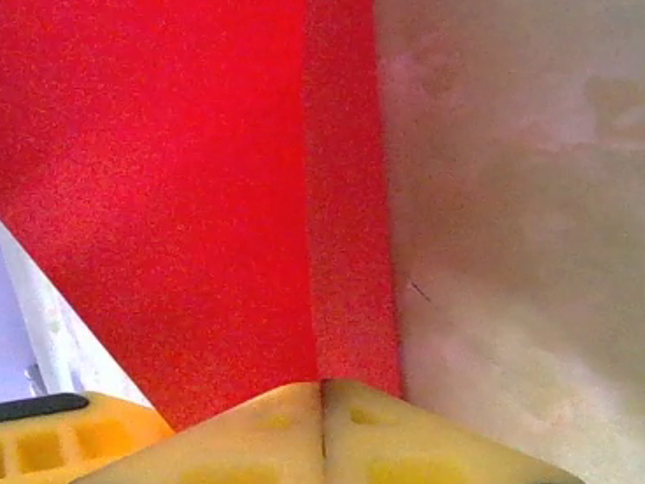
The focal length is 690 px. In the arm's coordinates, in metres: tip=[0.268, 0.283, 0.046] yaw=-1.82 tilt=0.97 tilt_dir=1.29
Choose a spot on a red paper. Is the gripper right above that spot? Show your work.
Red paper: at (151, 90)
Where the gripper would land: (491, 323)
Gap right in the picture ≈ -0.054 m
Gap up in the picture ≈ 0.033 m
Picture right, in the arm's axes = (cos(yaw), sin(yaw)) = (cos(-1.82), sin(-1.82)) = (-0.247, -0.969)
Picture up, in the arm's axes = (-sin(yaw), cos(yaw)) = (0.969, -0.247)
Move = gap right × picture right + gap up × picture up = -0.054 × (-0.247, -0.969) + 0.033 × (0.969, -0.247) = (0.045, 0.044) m
New position = tip + move = (0.268, 0.283) + (0.045, 0.044) = (0.313, 0.327) m
Distance to move = √(0.045² + 0.044²) = 0.063 m
Lined up (within 0.02 m)? 0.063 ≥ 0.02, so no
